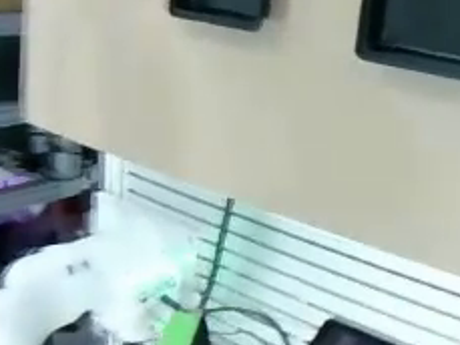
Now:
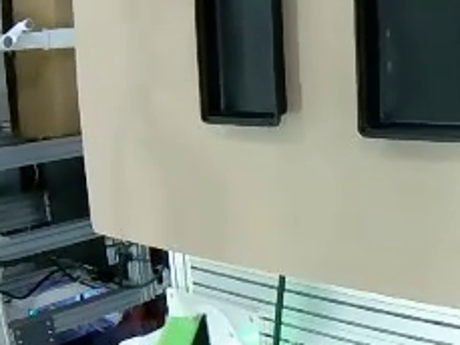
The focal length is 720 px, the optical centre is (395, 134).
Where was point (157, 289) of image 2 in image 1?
[83, 185]
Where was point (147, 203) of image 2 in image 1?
[91, 99]
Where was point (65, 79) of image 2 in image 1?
out of view
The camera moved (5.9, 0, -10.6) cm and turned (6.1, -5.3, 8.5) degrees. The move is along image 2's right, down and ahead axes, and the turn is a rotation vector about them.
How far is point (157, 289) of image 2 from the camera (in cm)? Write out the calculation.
In image 1: (83, 185)
Lens distortion: too large to triangulate
Depth by eye ≈ 247.2 cm
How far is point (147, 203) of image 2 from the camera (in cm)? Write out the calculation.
In image 1: (91, 99)
Lens distortion: too large to triangulate
Depth by eye ≈ 105.2 cm
